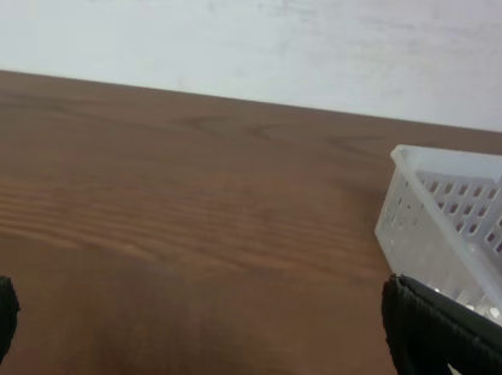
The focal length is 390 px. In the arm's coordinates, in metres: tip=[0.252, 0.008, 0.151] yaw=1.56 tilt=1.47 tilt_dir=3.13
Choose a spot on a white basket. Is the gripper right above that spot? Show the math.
White basket: at (477, 224)
Where the gripper would land: below the image
Gap right in the image ≈ 0.278 m
Gap up in the image ≈ 0.214 m
Image right, in the arm's axes = (cos(yaw), sin(yaw)) = (cos(1.56), sin(1.56)) = (0.011, 1.000)
Image up, in the arm's axes = (-sin(yaw), cos(yaw)) = (-1.000, 0.011)
Move = gap right * image right + gap up * image up = 0.278 * (0.011, 1.000) + 0.214 * (-1.000, 0.011) = (-0.211, 0.280) m
Goal = tip + move = (0.252, 0.008) + (-0.211, 0.280) = (0.041, 0.288) m
Length of the move = sqrt((-0.211)^2 + 0.280^2) = 0.351 m
Lined up (within 0.02 m)? 0.351 >= 0.02, so no
